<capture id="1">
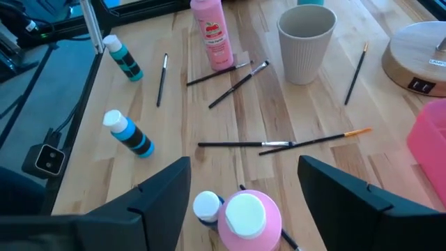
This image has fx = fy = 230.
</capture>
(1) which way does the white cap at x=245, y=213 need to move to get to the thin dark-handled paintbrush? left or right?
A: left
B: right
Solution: B
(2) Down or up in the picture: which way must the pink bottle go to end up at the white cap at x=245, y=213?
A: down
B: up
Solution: A
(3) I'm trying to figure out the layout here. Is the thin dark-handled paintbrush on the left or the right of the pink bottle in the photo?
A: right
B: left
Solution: A
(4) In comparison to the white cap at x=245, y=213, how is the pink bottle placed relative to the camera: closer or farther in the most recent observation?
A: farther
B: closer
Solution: A
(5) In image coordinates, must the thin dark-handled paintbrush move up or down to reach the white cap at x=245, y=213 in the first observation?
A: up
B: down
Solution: B
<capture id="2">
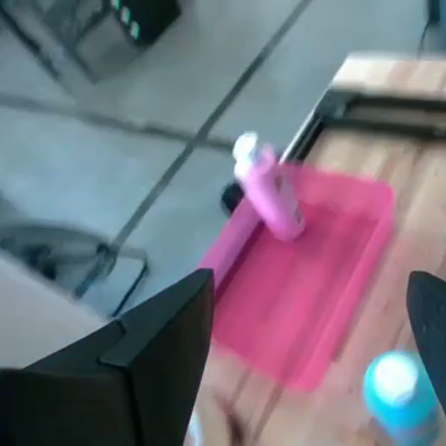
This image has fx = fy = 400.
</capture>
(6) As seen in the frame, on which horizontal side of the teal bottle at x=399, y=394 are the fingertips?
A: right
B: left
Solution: B
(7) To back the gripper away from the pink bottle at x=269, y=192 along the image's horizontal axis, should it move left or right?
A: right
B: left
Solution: A
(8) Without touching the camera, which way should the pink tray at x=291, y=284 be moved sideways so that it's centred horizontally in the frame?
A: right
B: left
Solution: B
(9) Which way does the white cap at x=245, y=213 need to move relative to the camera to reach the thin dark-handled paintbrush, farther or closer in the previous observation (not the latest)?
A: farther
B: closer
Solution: A
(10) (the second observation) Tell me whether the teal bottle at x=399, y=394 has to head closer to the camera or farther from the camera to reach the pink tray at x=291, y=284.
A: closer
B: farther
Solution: B
